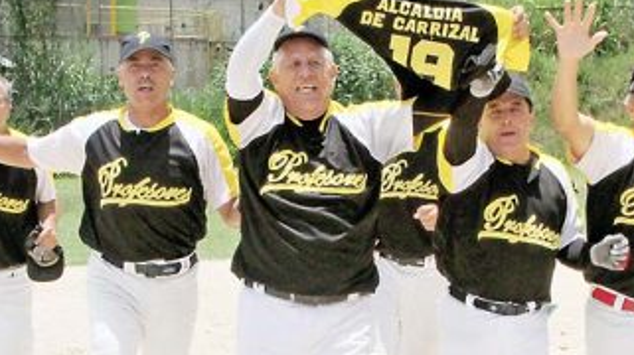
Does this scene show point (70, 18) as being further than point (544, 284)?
Yes

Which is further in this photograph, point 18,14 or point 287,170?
point 18,14

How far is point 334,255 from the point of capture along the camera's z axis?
21.0 ft

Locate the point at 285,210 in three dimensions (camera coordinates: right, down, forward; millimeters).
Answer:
(-130, 135, 6454)

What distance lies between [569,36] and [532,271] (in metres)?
1.02

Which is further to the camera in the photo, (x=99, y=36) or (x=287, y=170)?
(x=99, y=36)

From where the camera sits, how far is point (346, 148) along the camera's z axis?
21.4ft

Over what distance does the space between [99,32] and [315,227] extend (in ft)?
102

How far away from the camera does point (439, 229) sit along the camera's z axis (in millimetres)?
7069

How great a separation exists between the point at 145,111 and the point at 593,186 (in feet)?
6.77

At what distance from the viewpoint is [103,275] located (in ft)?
23.2

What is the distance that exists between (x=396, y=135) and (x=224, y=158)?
1.08m

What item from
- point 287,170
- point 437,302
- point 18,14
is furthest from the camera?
point 18,14

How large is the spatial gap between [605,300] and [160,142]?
2.13m

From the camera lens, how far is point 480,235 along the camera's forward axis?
6.77 metres

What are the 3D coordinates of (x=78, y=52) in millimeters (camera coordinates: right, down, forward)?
(-5274, -2770, 34934)

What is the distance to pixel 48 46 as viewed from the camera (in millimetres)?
34408

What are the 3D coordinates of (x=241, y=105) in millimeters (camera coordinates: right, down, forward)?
(-308, -297, 6469)

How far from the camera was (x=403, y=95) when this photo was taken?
6.59 m

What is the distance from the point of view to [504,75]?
645 centimetres

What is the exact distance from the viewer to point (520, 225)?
676 centimetres

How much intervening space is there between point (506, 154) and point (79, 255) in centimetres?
1382

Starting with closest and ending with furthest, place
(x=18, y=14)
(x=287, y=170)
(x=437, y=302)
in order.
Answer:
(x=287, y=170) < (x=437, y=302) < (x=18, y=14)
